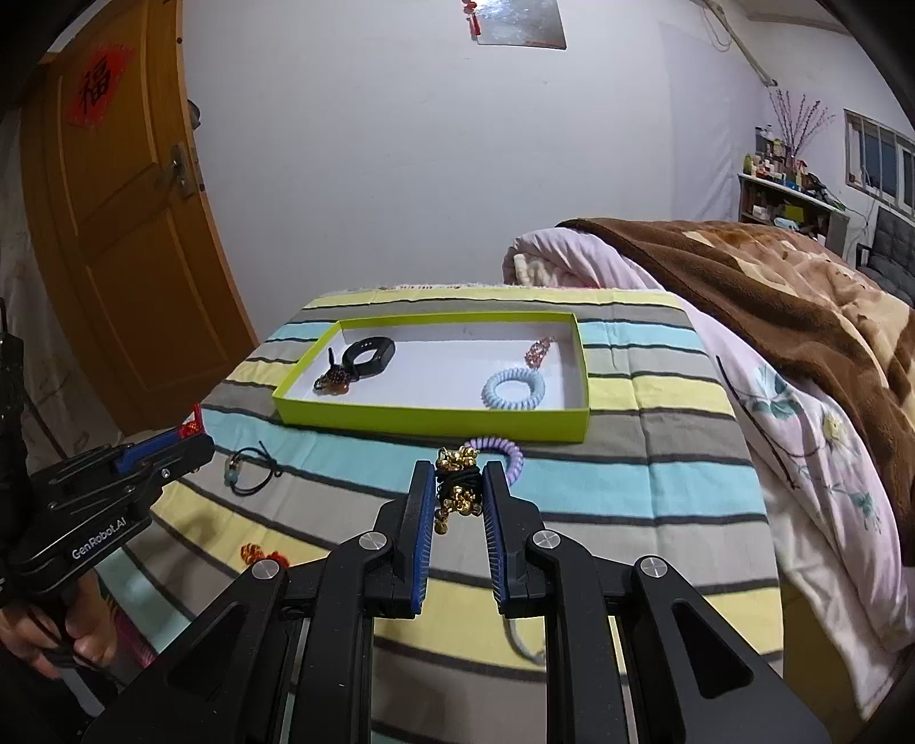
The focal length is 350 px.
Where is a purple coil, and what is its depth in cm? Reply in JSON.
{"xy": [503, 445], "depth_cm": 25.5}
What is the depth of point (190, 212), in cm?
72.5
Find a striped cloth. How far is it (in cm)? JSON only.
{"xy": [662, 476], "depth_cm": 21.2}
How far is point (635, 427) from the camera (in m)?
0.252
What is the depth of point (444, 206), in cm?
123.3
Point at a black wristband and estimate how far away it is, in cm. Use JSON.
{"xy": [382, 344], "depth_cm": 37.0}
